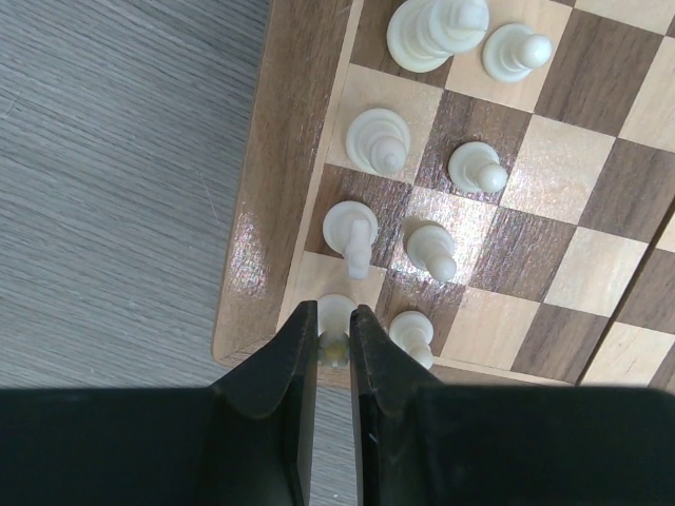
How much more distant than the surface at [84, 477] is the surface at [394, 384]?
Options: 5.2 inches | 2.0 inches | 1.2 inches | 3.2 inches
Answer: 2.0 inches
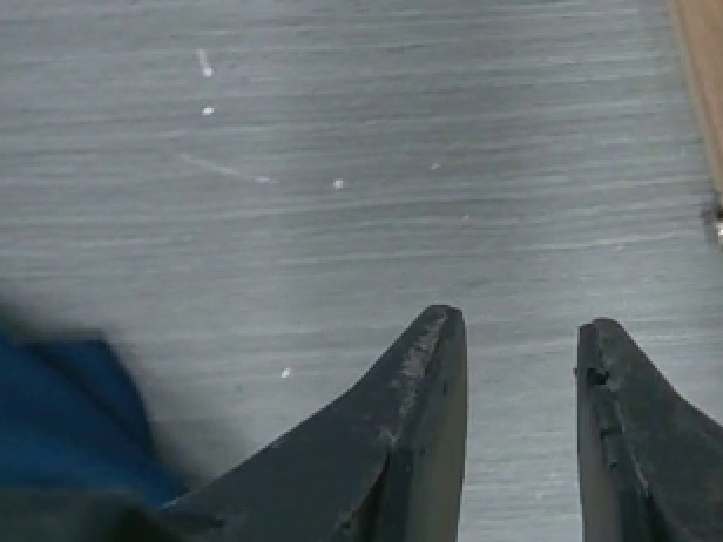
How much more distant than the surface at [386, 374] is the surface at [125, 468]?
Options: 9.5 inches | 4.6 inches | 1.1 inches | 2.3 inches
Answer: 9.5 inches
